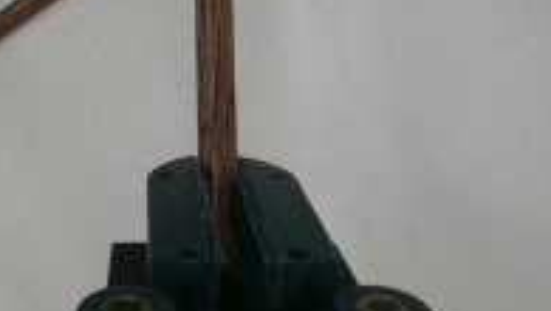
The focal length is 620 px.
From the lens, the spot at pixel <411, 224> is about 0.151 m away.
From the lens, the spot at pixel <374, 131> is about 0.158 m away.
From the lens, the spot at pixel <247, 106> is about 0.164 m away.
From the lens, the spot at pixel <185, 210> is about 0.080 m away.
